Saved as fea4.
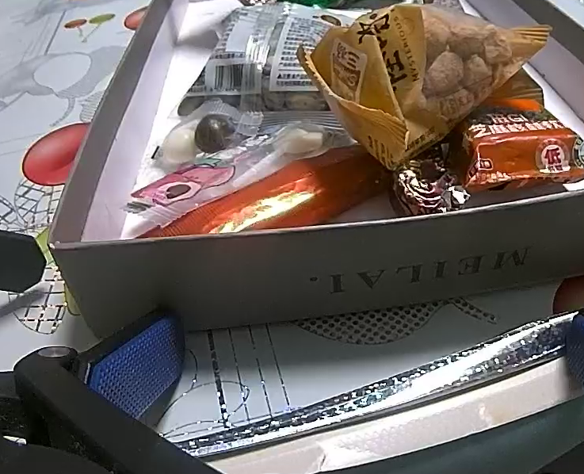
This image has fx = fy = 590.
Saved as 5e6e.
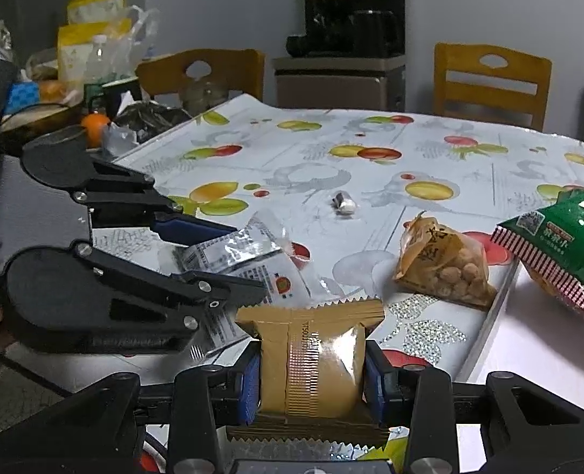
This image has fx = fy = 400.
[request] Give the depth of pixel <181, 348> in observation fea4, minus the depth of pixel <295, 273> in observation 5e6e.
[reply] -99 millimetres
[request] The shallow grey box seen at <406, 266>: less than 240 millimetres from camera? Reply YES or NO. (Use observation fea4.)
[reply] YES
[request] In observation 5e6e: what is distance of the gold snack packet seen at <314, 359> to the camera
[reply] 123 millimetres
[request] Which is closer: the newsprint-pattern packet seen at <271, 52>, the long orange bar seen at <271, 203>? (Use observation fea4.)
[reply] the long orange bar
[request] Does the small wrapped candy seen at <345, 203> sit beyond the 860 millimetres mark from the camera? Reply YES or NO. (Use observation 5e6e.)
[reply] NO
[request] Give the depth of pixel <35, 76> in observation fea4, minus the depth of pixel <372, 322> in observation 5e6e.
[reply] 189 millimetres
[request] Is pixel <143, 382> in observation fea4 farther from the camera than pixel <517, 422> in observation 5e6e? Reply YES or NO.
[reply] YES
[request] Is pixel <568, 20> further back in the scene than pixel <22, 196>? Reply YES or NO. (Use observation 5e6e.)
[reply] YES
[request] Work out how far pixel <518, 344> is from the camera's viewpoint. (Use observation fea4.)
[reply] 143 millimetres
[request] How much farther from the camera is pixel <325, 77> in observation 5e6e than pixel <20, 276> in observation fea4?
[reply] 1082 millimetres
